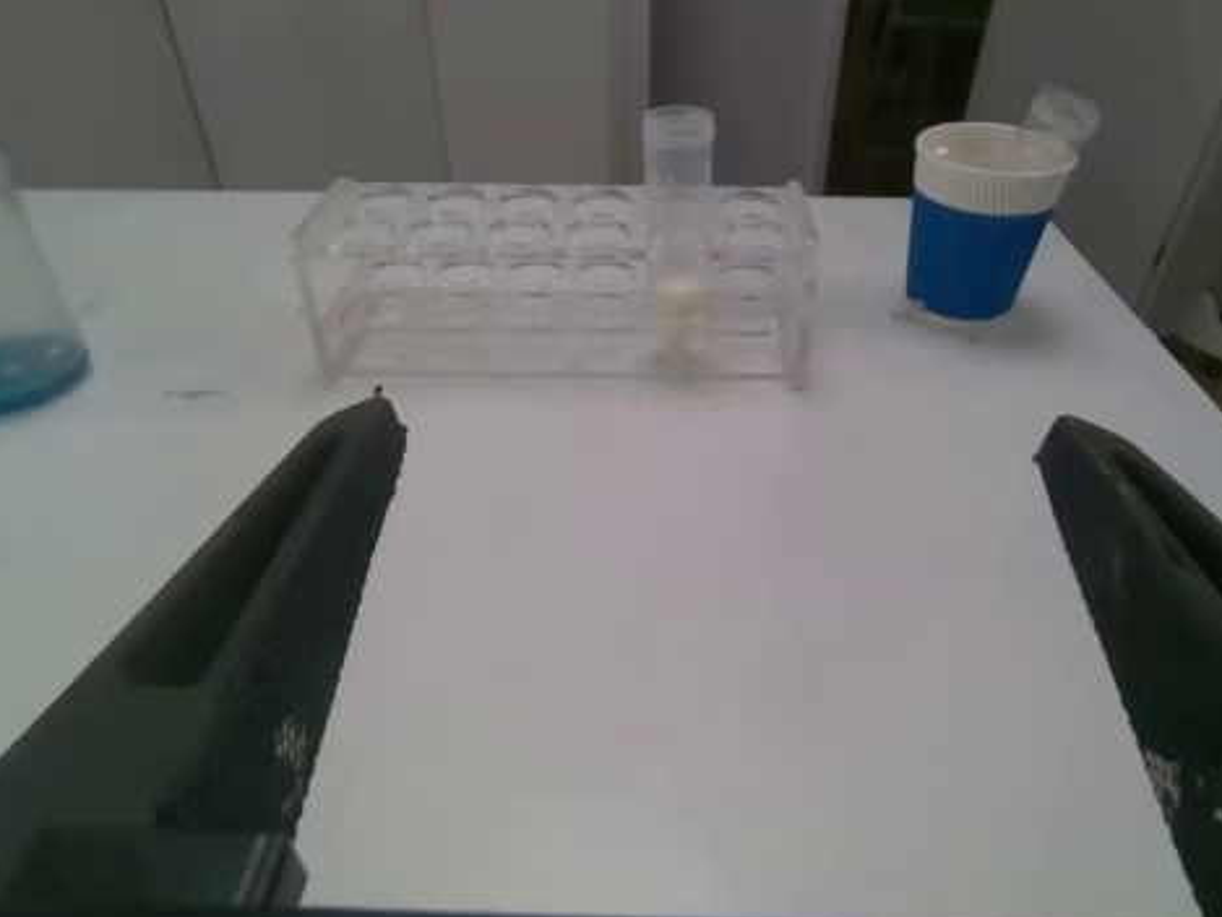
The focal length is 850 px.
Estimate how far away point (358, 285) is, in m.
0.406
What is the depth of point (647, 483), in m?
0.359
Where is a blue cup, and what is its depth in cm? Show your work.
Position in the image: (996, 168)
Opposite edges: (981, 321), (998, 126)
Apparent span = sqrt((998 - 981)**2 + (321 - 126)**2) = 196 px
Actual span ~ 10.2 cm
Distance from the camera = focal length * actual span / apparent span = 850 * 10.2 / 196 = 44.2 cm
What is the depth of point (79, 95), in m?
1.250
